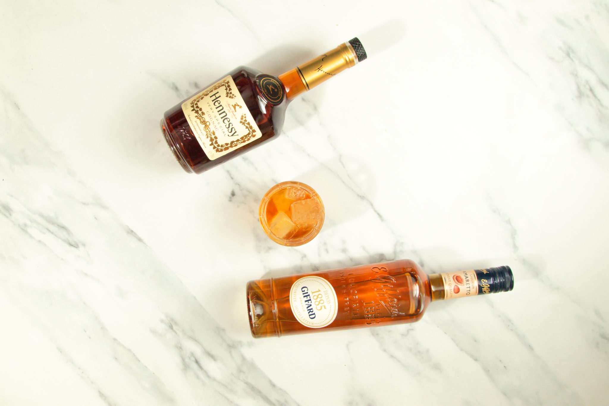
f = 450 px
The hennessy label at (220, 119) is roughly 3 inches across.
The gold foil bottle neck is roughly 1 inch across.
The glass rim is roughly 3 inches across.
The black bottle cap with gold trim at (494, 280) is roughly 1 inch across.
Out of the gold foil bottle neck and the black bottle cap with gold trim at (494, 280), the one that is bigger in person is the gold foil bottle neck.
Of the hennessy label at (220, 119) and the glass rim, the lower depth value goes to the hennessy label.
